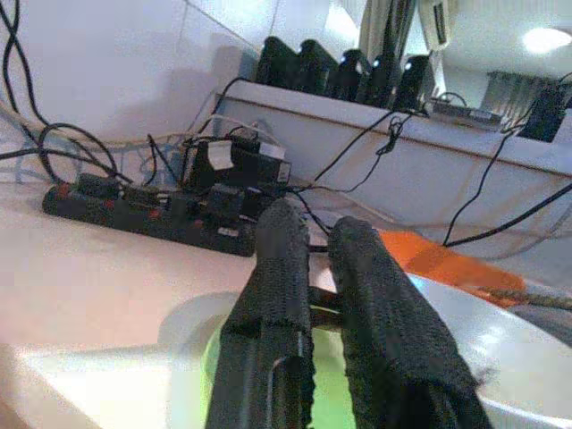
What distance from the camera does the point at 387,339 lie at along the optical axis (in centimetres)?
5.9

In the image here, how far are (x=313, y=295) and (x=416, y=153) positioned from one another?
56.4 centimetres

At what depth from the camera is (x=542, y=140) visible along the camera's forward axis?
0.562 meters

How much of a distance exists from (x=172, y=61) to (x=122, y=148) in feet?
0.593

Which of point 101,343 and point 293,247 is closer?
point 293,247

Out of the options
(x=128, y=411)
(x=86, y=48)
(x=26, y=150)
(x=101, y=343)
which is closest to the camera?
(x=128, y=411)

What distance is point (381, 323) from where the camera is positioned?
0.061m

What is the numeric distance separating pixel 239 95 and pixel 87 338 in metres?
0.604

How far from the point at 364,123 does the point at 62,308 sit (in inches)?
20.58

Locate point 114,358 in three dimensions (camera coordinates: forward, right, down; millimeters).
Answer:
(214, -105, 88)

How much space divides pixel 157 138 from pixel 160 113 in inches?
1.77

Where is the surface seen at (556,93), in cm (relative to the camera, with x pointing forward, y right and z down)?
(55.6, 42.3, -18.8)

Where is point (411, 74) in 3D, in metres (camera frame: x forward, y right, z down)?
(0.619, 0.216, -0.241)

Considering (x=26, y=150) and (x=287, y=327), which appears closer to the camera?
(x=287, y=327)

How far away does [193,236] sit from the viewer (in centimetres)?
42.4

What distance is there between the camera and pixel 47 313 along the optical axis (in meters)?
0.240

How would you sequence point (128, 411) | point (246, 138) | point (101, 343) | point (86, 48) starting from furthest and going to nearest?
1. point (246, 138)
2. point (86, 48)
3. point (101, 343)
4. point (128, 411)

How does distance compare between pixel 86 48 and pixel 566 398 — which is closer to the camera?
pixel 566 398

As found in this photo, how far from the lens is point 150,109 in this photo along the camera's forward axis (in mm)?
609

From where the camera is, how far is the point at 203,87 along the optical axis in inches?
27.98

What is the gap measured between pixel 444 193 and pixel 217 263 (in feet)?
1.272

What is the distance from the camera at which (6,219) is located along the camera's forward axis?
0.363 m

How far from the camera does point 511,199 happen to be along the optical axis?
537mm
